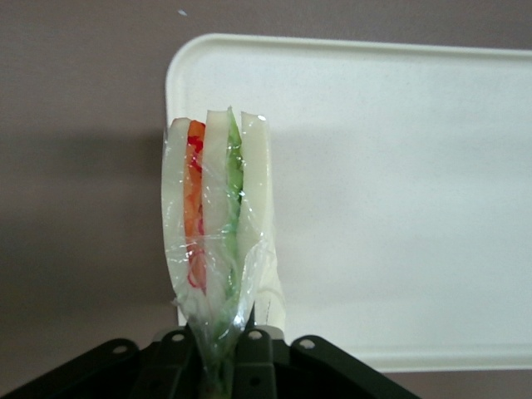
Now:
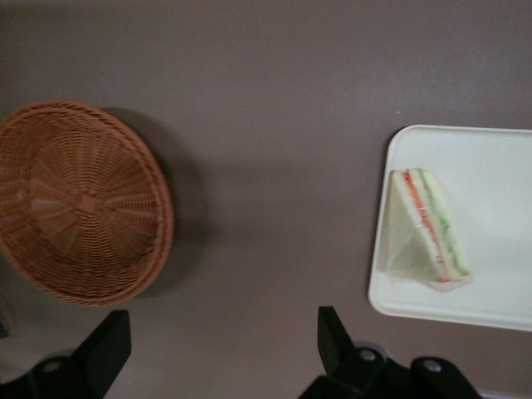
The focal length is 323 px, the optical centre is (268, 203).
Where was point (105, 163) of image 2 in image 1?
out of view
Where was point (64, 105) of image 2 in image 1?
out of view
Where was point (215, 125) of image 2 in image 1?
out of view
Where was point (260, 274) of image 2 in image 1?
out of view
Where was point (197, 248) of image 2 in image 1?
out of view
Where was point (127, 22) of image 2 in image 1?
out of view
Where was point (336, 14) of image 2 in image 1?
out of view
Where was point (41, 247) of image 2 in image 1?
out of view
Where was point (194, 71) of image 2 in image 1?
out of view
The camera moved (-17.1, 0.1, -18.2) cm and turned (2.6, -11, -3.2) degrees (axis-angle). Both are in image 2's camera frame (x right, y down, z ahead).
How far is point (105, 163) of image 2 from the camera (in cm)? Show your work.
Same point in image 1: out of view, so can't triangulate
Estimated depth ≈ 45.6 cm
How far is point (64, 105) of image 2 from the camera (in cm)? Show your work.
Same point in image 1: out of view, so can't triangulate
Estimated depth ≈ 40.8 cm
